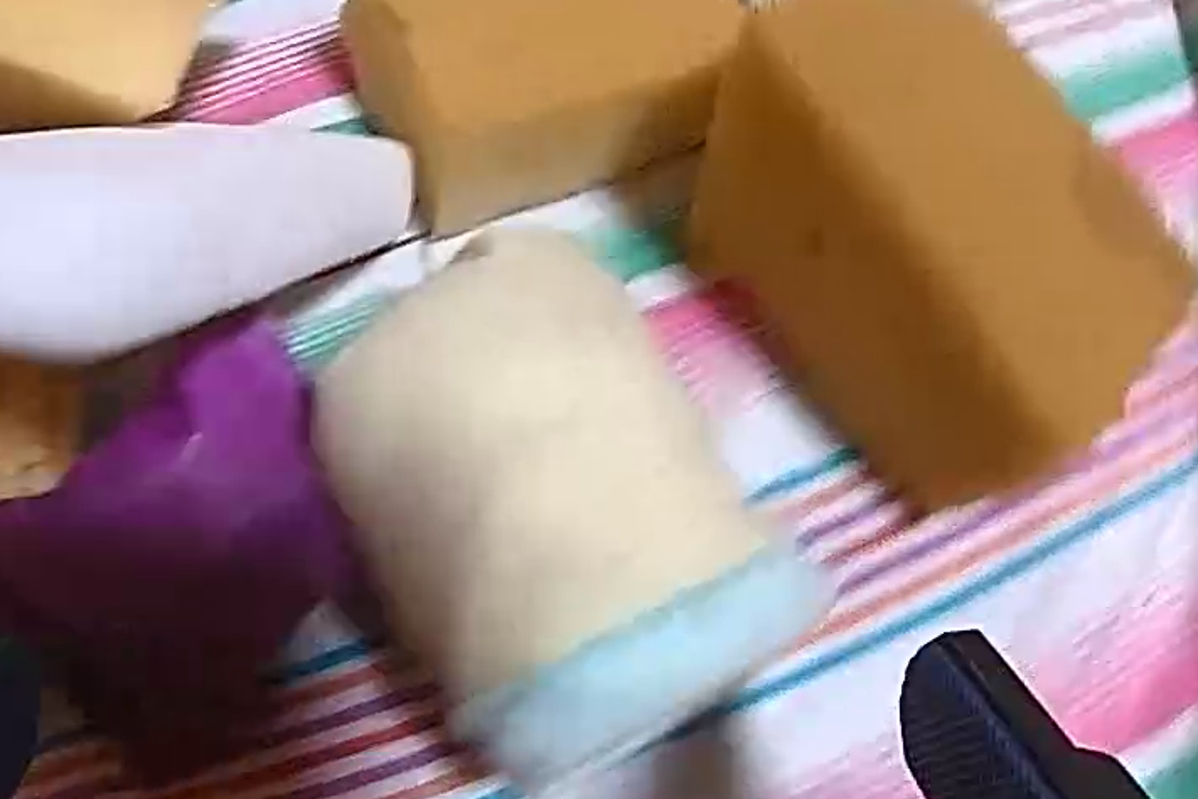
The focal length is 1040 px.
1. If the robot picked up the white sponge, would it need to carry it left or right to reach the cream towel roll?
right
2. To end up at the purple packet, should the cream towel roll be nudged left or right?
left
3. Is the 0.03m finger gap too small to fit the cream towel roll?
yep
